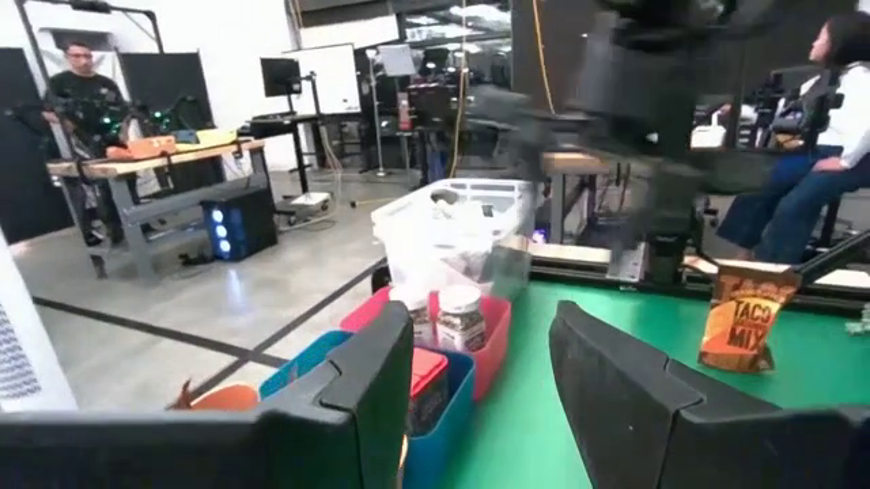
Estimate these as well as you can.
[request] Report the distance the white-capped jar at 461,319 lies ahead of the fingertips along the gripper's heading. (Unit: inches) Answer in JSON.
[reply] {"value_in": 12.5}
